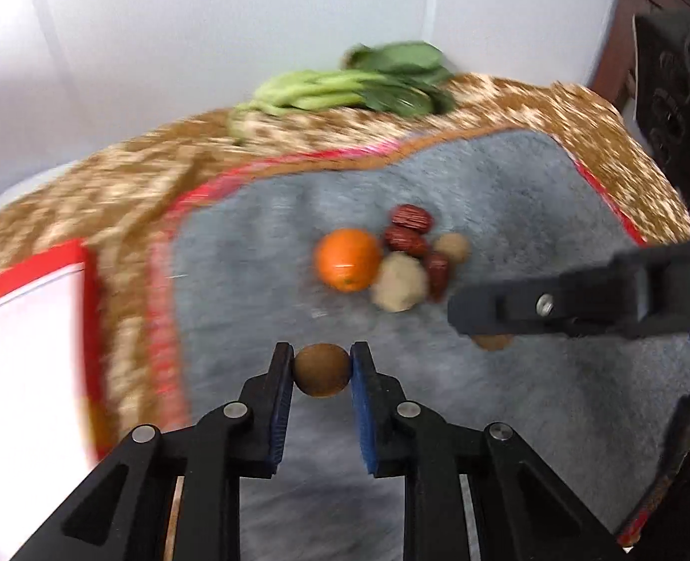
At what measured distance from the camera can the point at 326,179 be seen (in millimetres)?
208

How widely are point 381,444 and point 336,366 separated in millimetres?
47

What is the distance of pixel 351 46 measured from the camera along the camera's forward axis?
26.1 centimetres

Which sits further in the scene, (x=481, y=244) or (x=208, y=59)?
(x=208, y=59)

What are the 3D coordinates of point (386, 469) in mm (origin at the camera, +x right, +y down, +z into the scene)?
(11, 47, 66)

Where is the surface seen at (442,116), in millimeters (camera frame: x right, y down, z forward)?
(109, -176, 289)

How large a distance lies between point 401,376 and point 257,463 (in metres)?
0.109

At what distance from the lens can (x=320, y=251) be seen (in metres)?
0.172

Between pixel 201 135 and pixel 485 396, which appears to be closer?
pixel 485 396

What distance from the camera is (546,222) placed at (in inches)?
8.48

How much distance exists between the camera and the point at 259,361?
154 mm

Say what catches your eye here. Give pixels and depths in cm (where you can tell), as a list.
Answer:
- white wall (235,19): 19.6 cm
- brown-and-cream patterned cloth (102,204): 19.0 cm
- red-framed white box (11,338)
- orange citrus fruit (347,259): 16.1 cm
- tan round fruit (451,247): 18.0 cm
- grey felt mat (510,408): 13.9 cm

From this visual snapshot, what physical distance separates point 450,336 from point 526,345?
0.050 m

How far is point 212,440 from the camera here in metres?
0.062

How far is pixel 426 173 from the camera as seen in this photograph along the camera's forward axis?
217 millimetres

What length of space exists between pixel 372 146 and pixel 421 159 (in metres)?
0.043

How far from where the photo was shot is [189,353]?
0.480ft

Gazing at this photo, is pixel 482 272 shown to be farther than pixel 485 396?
Yes
